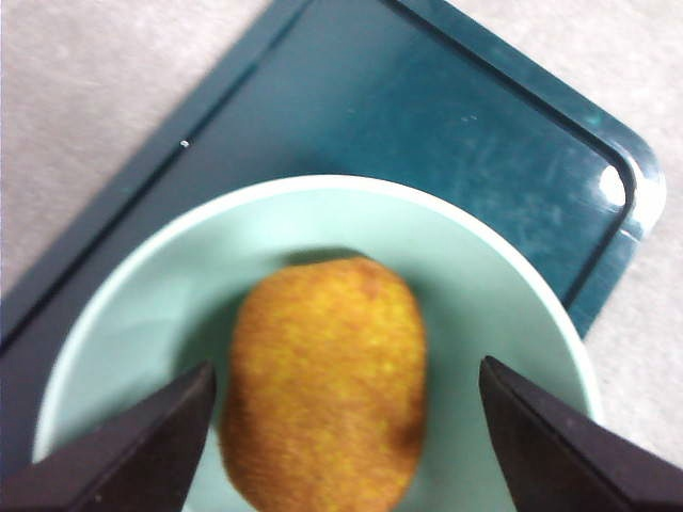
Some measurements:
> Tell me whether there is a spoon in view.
No, there isn't.
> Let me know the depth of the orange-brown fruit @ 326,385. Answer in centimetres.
11.5
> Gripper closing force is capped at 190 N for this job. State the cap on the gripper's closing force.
190 N
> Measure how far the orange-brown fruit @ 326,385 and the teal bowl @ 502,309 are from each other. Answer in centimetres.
4.7
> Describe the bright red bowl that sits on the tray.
The bowl is not red; it is a pale mint green.
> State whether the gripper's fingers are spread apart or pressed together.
Spread apart.
